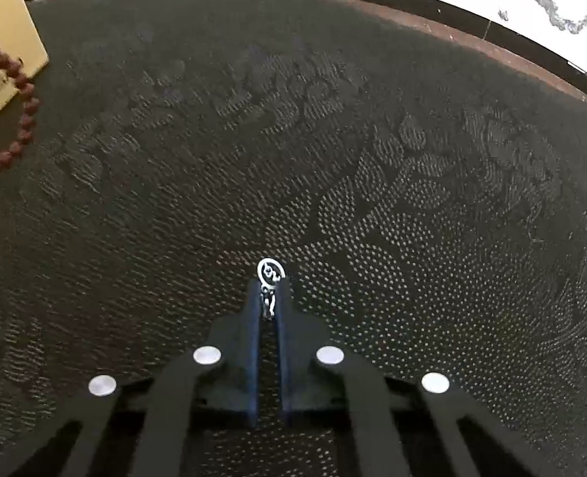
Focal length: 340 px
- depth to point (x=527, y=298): 5.5 in
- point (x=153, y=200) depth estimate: 6.0 in
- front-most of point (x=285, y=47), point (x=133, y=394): point (x=133, y=394)
